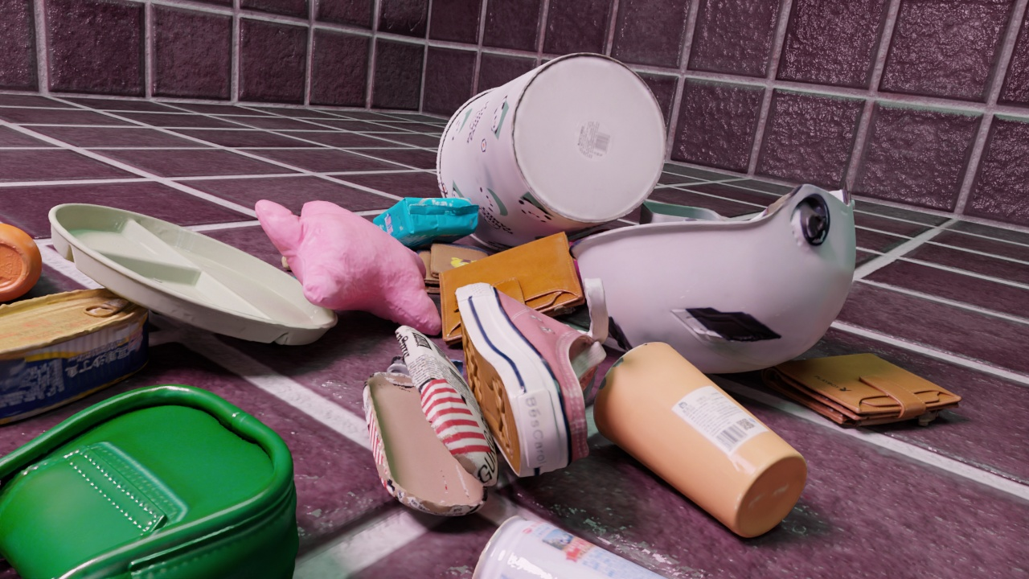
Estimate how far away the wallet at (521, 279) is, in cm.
67.9
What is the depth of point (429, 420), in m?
0.42
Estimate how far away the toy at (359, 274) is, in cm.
68.0
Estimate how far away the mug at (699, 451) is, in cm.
46.6
